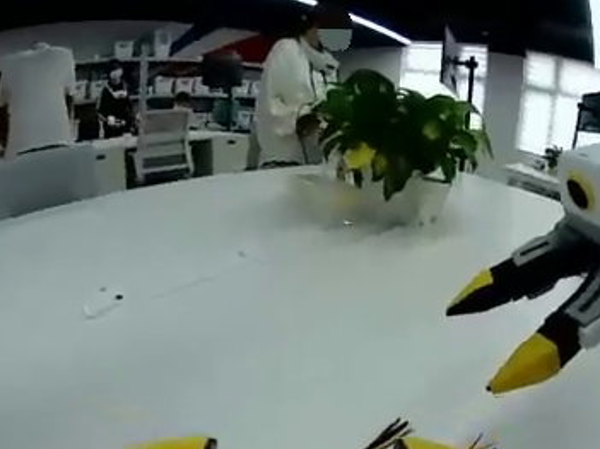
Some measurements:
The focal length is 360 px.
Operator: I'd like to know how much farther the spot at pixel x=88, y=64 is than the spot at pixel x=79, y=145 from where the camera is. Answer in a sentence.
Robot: How much farther the spot at pixel x=88, y=64 is than the spot at pixel x=79, y=145 from the camera: 2890mm.
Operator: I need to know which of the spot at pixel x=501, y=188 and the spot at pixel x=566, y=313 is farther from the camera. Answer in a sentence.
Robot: Between the spot at pixel x=566, y=313 and the spot at pixel x=501, y=188, the one that lies farther from the camera is the spot at pixel x=501, y=188.
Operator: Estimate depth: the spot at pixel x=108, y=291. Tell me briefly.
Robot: The spot at pixel x=108, y=291 is at a depth of 424mm.
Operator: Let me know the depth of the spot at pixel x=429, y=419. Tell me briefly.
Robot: The depth of the spot at pixel x=429, y=419 is 254mm.
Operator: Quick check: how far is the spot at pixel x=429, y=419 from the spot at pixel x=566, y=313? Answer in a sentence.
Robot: The vector from the spot at pixel x=429, y=419 to the spot at pixel x=566, y=313 has a length of 146mm.
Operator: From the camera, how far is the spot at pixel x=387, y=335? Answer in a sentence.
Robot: The range from the camera to the spot at pixel x=387, y=335 is 373mm.
